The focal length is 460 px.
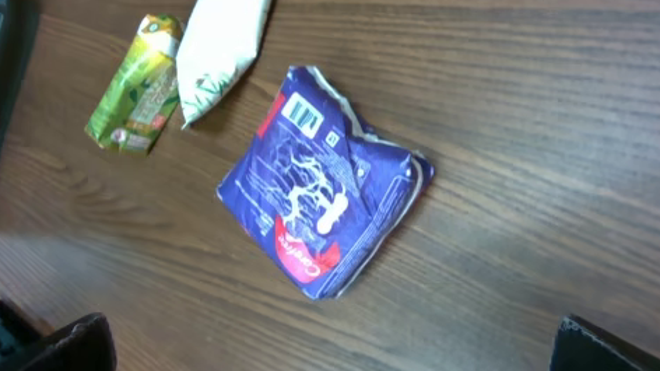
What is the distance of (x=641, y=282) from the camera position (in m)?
0.280

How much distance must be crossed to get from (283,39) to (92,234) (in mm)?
311

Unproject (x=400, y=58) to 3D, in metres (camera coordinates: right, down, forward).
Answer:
(0.056, -0.101, 0.356)

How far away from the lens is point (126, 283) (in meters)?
0.484

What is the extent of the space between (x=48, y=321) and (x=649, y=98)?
2.087ft

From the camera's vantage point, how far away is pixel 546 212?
0.306 meters

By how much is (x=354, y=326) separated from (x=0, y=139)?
1.781 feet

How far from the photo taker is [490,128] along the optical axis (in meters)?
0.324

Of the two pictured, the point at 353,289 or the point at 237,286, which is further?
the point at 237,286

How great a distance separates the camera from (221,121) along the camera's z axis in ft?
1.423

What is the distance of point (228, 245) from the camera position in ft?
1.393

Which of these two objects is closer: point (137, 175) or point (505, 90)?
point (505, 90)

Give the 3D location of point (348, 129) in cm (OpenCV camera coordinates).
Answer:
(1.3, -4.0, 31.8)

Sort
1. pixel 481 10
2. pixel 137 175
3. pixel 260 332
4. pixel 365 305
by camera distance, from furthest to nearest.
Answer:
1. pixel 137 175
2. pixel 260 332
3. pixel 365 305
4. pixel 481 10

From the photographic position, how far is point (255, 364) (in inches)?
16.01

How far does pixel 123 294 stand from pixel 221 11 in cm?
31.1

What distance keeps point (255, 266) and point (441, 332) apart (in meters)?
0.170

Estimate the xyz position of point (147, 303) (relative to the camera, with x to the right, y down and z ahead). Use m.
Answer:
(-0.188, 0.121, 0.469)

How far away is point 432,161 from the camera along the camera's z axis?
0.341m

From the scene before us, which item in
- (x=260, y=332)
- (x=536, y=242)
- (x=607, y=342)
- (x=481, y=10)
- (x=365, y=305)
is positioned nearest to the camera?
(x=607, y=342)

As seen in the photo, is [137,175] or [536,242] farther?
[137,175]

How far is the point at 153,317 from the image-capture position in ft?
1.525

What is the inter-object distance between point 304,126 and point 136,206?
0.254 metres
